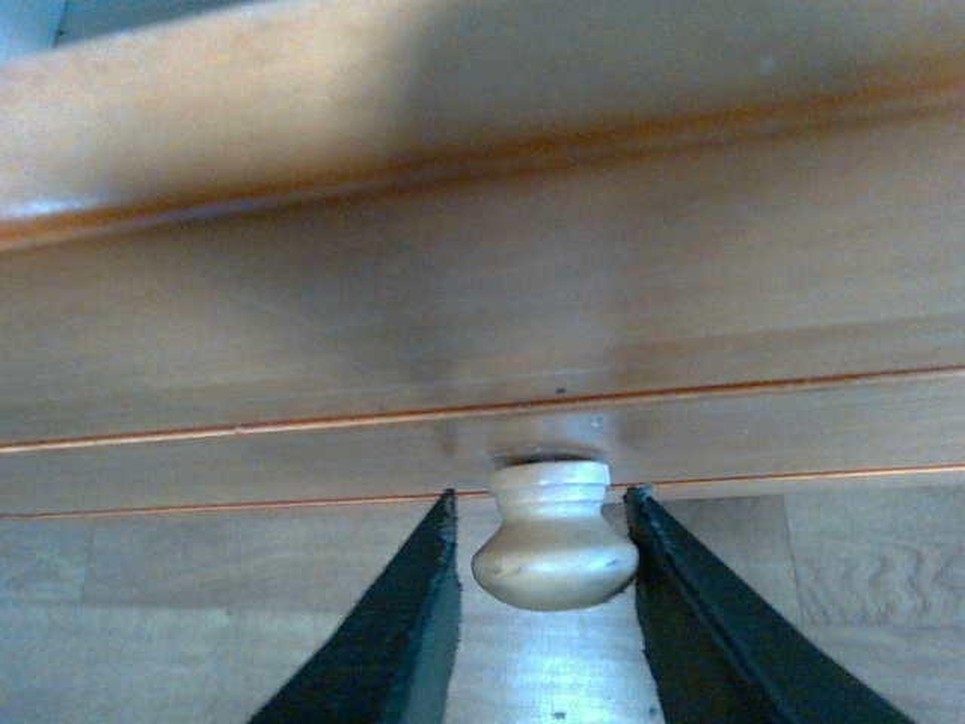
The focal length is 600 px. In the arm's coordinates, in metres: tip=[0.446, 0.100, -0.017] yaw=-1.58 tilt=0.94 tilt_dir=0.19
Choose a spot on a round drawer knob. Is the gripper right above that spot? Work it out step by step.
Round drawer knob: at (552, 539)
Spot straight below the gripper: (530, 504)
Error right in the picture ≈ 0.005 m
Error up in the picture ≈ -0.007 m
Picture right, in the arm's axes = (cos(yaw), sin(yaw)) = (cos(-1.58), sin(-1.58)) = (-0.009, -1.000)
Picture up, in the arm's axes = (-sin(yaw), cos(yaw)) = (1.000, -0.009)
Move = error right * picture right + error up * picture up = 0.005 * (-0.009, -1.000) + (-0.007) * (1.000, -0.009) = (-0.007, -0.005) m
Target = tip + move = (0.446, 0.100) + (-0.007, -0.005) = (0.439, 0.095) m
Distance to move = sqrt((-0.007)^2 + (-0.005)^2) = 0.009 m
Lined up (within 0.02 m)? 0.009 < 0.02, so yes
